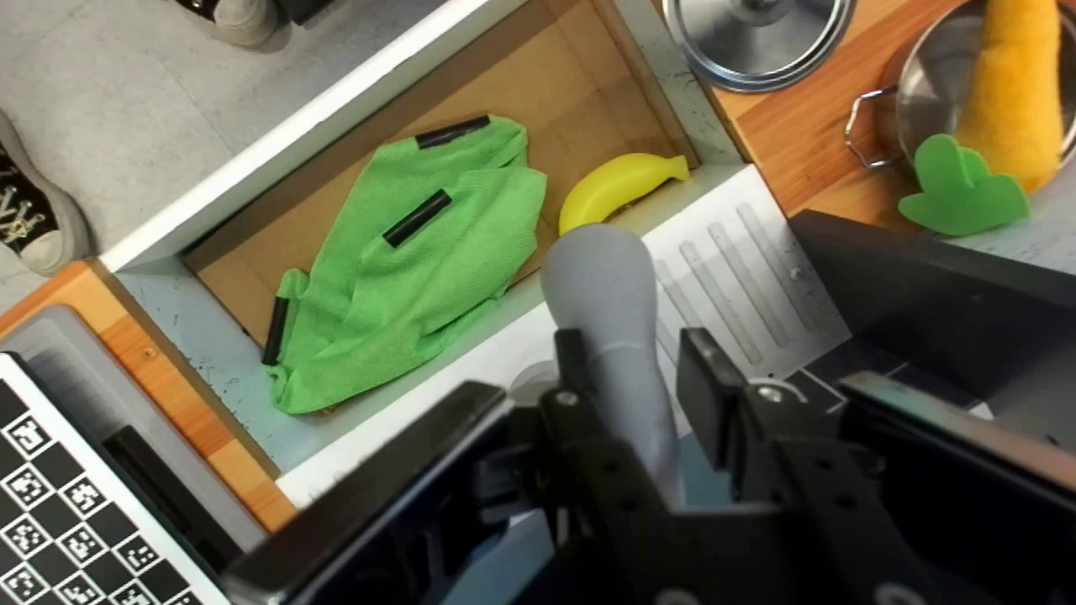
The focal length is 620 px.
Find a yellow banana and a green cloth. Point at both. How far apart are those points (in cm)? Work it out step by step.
Yellow banana: at (618, 188), depth ≈ 41.3 cm
Green cloth: at (436, 260), depth ≈ 41.4 cm
Offset in the image plane ≈ 13.1 cm
Depth offset = 41.4 − 41.3 = 0.1 cm
Straight-line distance = √(offset in the image plane² + depth offset²) = √(13.1² + 0.1²) = 13.1 cm
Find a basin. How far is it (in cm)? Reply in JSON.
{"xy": [295, 135], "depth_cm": 34.0}
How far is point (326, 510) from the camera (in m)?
0.093
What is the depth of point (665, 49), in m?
0.352
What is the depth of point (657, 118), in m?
0.417
